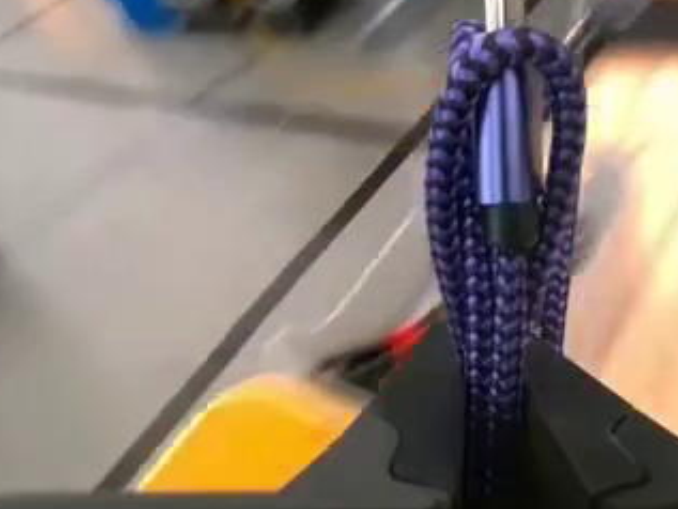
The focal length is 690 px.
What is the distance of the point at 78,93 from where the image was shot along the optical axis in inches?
136.06

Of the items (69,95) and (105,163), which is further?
(69,95)

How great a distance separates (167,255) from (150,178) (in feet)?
1.66

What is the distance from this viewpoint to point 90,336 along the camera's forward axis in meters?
2.04

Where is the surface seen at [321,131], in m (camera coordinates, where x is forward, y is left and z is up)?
(2.387, 0.051, 0.422)

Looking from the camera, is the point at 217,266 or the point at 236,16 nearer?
the point at 217,266

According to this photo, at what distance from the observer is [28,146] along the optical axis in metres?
3.19

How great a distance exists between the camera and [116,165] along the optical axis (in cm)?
275.8

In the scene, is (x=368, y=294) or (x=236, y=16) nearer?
(x=368, y=294)

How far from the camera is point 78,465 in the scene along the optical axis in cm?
170.3

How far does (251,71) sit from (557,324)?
2972mm

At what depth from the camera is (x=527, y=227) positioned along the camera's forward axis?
7.9 cm

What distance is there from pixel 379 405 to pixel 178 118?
2.91 m

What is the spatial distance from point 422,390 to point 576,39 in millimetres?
578

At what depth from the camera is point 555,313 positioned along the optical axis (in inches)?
3.62

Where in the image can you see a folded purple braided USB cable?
[501,148]

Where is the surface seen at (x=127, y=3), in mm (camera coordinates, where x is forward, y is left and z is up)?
(3691, 1084, 1304)

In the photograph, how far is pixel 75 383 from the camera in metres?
1.92
